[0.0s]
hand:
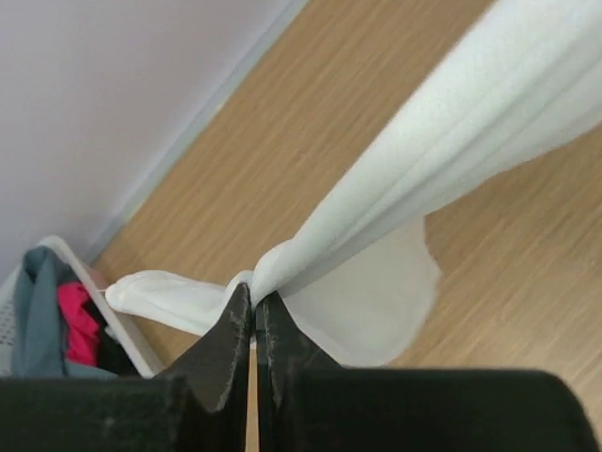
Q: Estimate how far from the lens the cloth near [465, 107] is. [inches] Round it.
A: ~5 in
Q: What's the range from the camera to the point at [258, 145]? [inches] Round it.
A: ~27 in
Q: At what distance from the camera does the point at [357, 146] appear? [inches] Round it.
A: ~25 in
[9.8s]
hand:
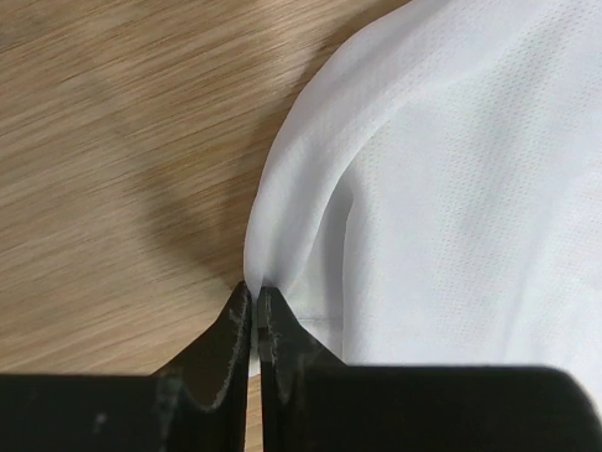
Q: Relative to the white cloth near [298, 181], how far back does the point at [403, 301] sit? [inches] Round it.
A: ~1 in
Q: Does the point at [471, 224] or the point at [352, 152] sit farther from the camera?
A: The point at [471, 224]
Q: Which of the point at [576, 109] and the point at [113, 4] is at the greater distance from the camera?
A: The point at [576, 109]
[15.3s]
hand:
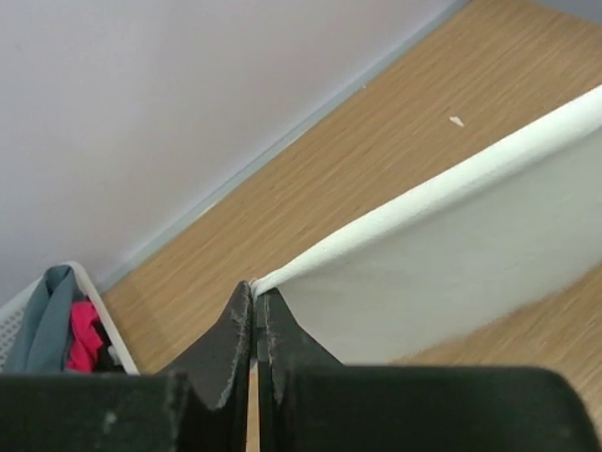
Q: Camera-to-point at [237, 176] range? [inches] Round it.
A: ~34 in
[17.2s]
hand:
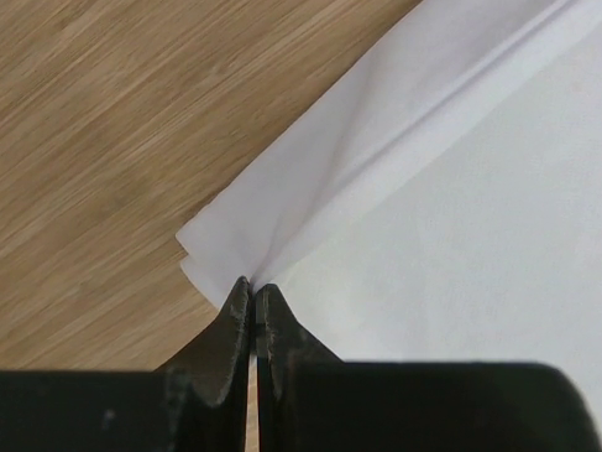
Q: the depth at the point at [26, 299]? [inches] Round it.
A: ~8 in
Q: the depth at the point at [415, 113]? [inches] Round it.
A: ~7 in
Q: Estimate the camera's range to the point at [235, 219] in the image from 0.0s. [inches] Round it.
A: ~27 in
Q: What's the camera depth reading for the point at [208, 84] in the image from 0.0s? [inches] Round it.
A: ~29 in
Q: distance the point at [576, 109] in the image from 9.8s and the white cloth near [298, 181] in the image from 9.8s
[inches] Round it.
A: ~3 in
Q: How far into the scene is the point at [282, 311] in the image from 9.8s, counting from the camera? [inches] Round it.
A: ~5 in
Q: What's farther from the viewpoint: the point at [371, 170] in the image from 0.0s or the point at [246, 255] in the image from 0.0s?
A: The point at [246, 255] in the image from 0.0s
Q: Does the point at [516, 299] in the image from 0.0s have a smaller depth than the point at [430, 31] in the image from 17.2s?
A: No
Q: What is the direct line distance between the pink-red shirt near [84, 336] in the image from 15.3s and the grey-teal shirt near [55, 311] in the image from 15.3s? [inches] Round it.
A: ~2 in
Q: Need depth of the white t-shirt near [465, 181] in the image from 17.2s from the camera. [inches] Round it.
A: ~7 in
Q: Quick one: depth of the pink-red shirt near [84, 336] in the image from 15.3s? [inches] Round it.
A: ~24 in
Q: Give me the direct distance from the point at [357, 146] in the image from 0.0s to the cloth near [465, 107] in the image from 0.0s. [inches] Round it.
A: ~20 in
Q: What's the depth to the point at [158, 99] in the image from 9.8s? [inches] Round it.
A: ~5 in
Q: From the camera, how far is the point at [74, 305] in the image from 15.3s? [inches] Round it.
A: ~25 in
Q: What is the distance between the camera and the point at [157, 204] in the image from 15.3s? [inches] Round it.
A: ~32 in
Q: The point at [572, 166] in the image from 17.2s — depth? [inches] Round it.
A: ~7 in
